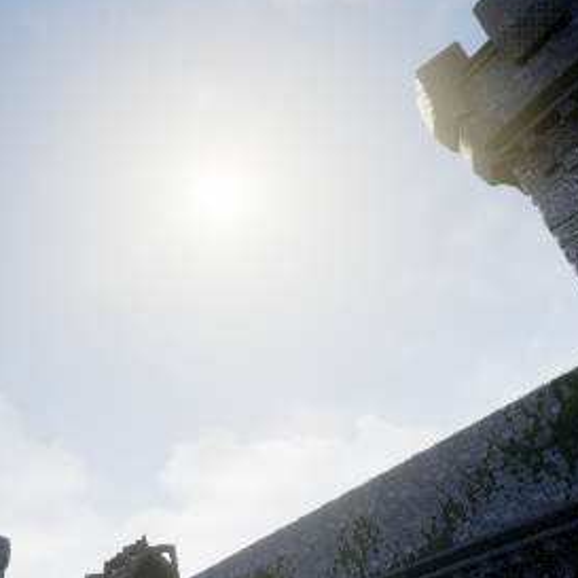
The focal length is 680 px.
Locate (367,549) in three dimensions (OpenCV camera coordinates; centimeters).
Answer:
(201, 758, 2205)

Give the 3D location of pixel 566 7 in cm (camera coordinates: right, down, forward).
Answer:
(544, -580, 1440)

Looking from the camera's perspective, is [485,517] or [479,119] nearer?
[479,119]

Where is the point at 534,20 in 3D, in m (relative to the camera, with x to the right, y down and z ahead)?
(4.89, -5.63, 14.57)

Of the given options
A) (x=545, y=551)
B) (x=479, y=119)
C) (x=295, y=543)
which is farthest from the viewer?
(x=295, y=543)

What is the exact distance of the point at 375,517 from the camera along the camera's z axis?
2188 cm

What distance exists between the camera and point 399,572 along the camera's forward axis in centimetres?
2095

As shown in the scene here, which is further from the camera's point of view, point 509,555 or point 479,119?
point 509,555

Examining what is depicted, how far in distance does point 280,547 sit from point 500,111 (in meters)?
17.0

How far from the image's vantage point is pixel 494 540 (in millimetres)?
18712

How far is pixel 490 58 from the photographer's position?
15.9 m

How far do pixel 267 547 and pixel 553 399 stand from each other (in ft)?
41.8

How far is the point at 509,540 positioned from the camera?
60.6ft

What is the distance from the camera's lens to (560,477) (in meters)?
17.5

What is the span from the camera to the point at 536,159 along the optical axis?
1522 centimetres

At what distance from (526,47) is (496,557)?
40.0 feet

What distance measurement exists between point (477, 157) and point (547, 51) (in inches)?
101

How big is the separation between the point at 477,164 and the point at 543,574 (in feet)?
32.1

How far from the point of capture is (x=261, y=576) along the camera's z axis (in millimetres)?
26109

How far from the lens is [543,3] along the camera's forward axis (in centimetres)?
1438

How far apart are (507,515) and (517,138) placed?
362 inches

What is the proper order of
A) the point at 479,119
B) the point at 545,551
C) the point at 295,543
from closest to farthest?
the point at 479,119, the point at 545,551, the point at 295,543
